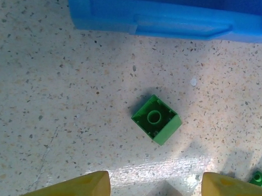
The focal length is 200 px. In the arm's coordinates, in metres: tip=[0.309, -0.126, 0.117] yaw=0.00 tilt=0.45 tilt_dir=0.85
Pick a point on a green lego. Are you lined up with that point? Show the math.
Green lego: pixel (156, 119)
Going straight down, the gripper lands at: (123, 130)
Gap right in the image: about 0.028 m
Gap up in the image: about 0.014 m
Image right, in the arm's axes = (cos(yaw), sin(yaw)) = (cos(0.00), sin(0.00)) = (1.000, 0.000)
Image up, in the arm's axes = (-sin(yaw), cos(yaw)) = (0.000, 1.000)
Move = gap right * image right + gap up * image up = 0.028 * (1.000, 0.000) + 0.014 * (0.000, 1.000) = (0.028, 0.014) m
Goal = tip + move = (0.309, -0.126) + (0.028, 0.014) = (0.337, -0.112) m
Distance to move = sqrt(0.028^2 + 0.014^2) = 0.031 m
Lined up (within 0.02 m)? 0.031 >= 0.02, so no
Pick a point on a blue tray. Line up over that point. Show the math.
Blue tray: pixel (167, 21)
Going straight down, the gripper lands at: (123, 130)
Gap right in the image: about 0.024 m
Gap up in the image: about 0.089 m
Image right, in the arm's axes = (cos(yaw), sin(yaw)) = (cos(0.00), sin(0.00)) = (1.000, 0.000)
Image up, in the arm's axes = (-sin(yaw), cos(yaw)) = (0.000, 1.000)
Move = gap right * image right + gap up * image up = 0.024 * (1.000, 0.000) + 0.089 * (0.000, 1.000) = (0.024, 0.089) m
Goal = tip + move = (0.309, -0.126) + (0.024, 0.089) = (0.333, -0.037) m
Distance to move = sqrt(0.024^2 + 0.089^2) = 0.092 m
Lined up before the move (within 0.02 m)? 0.092 >= 0.02, so no
